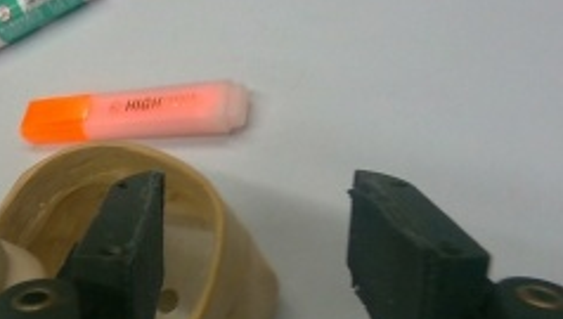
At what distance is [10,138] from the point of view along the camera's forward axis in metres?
0.265

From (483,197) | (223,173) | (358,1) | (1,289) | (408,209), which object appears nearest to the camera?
(408,209)

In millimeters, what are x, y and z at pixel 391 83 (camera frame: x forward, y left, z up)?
(231, -46, 32)

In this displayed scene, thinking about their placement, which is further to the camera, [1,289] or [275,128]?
[275,128]

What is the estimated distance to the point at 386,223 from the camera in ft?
0.286

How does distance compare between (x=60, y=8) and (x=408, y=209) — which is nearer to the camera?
(x=408, y=209)

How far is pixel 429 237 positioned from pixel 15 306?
60 millimetres

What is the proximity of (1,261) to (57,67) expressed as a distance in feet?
0.627

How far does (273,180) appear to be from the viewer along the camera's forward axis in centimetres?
21.9

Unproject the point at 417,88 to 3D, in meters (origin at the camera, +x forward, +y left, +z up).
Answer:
(0.227, -0.056, 0.030)

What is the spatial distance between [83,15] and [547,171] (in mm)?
257

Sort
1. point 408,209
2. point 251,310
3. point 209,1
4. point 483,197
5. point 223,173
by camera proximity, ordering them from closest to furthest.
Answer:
point 408,209 < point 251,310 < point 483,197 < point 223,173 < point 209,1

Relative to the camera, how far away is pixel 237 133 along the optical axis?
235 mm

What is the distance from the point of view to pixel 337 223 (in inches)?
8.02

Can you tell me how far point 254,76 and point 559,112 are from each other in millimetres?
126

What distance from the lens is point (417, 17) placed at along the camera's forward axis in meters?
0.246

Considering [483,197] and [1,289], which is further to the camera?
[483,197]

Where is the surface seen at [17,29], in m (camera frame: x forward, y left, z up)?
(0.293, 0.158, 0.079)

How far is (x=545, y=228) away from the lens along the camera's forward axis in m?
0.188

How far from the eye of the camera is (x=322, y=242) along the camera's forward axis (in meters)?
0.201

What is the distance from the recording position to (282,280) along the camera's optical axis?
19.6 centimetres

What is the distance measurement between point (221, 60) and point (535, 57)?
13.7 centimetres

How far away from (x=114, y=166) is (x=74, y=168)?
1.3 centimetres
